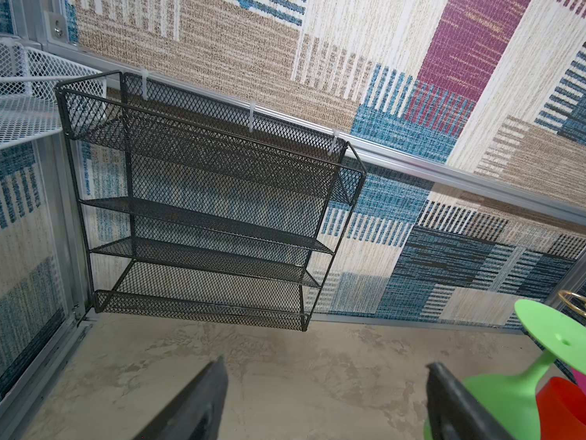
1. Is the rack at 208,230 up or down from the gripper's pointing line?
down
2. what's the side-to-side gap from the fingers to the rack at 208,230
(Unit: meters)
left: 0.211m
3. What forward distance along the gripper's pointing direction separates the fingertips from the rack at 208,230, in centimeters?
about 35.2cm
